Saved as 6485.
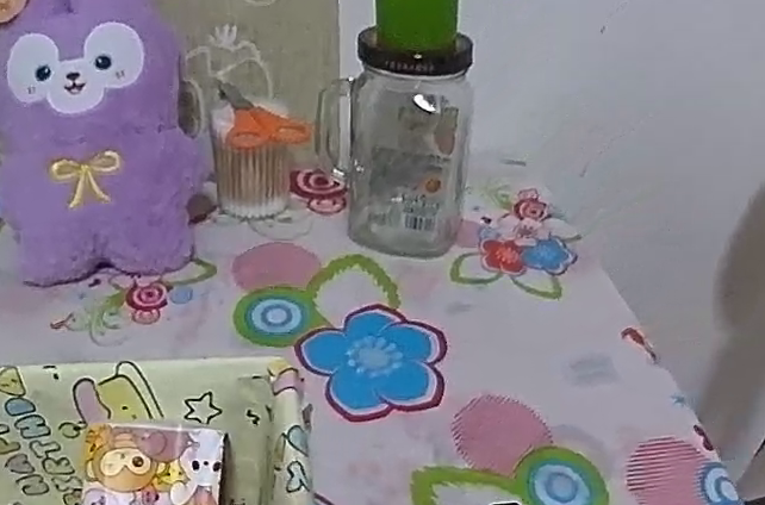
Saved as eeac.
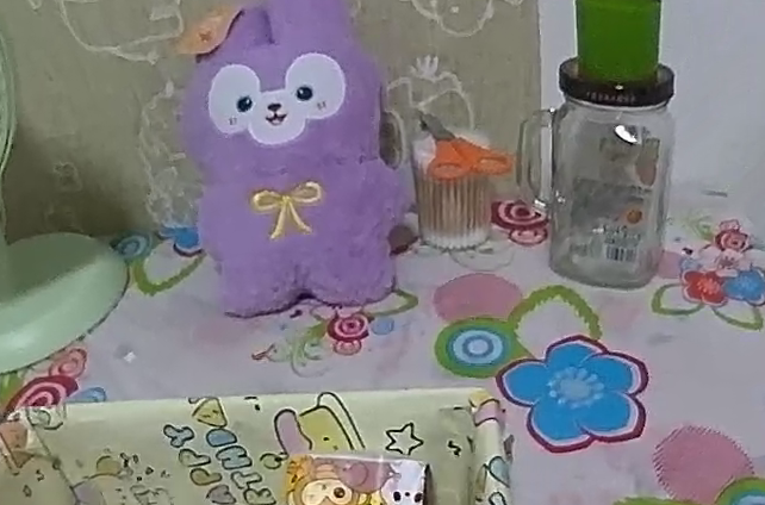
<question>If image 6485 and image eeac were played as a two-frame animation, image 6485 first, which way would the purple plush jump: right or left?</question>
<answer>right</answer>
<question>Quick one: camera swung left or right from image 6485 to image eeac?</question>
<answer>left</answer>
